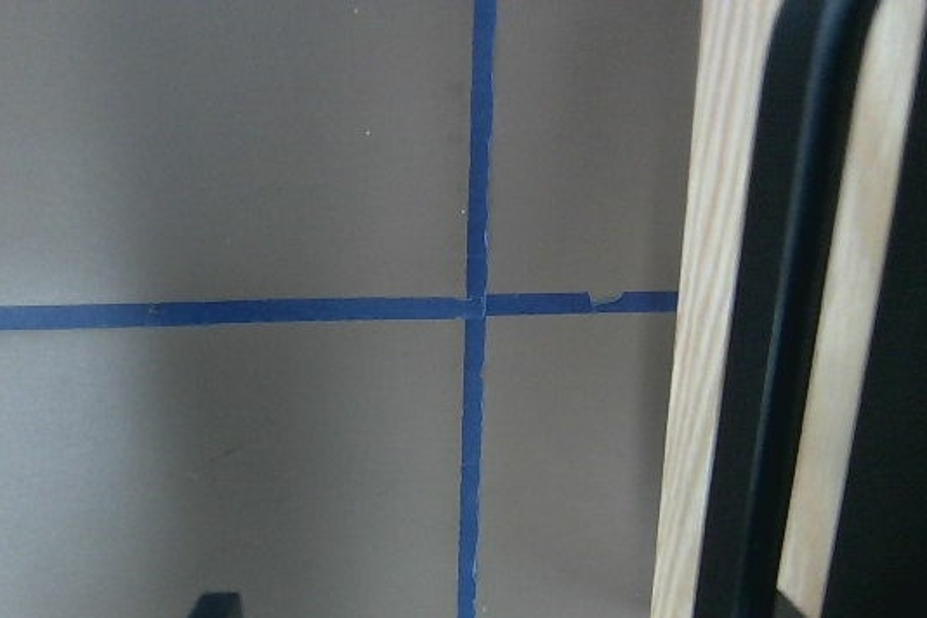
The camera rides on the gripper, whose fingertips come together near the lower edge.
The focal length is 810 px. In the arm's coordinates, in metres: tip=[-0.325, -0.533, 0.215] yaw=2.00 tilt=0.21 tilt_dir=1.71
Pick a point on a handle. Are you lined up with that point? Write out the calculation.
Handle: at (761, 434)
Spot straight below the gripper: (364, 377)
Error right in the picture ~ 0.029 m
Error up in the picture ~ 0.046 m (measured parallel to the ground, though from here the point appears below the landing spot)
Picture right, in the arm's axes = (cos(yaw), sin(yaw)) = (cos(2.00), sin(2.00)) = (-0.416, 0.909)
Picture up, in the arm's axes = (-sin(yaw), cos(yaw)) = (-0.909, -0.416)
Move = error right * picture right + error up * picture up = 0.029 * (-0.416, 0.909) + 0.046 * (-0.909, -0.416) = (-0.054, 0.007) m
Target = tip + move = (-0.325, -0.533) + (-0.054, 0.007) = (-0.379, -0.526) m
Length of the move = sqrt((-0.054)**2 + 0.007**2) = 0.054 m
Lined up (within 0.02 m)? 0.054 >= 0.02, so no
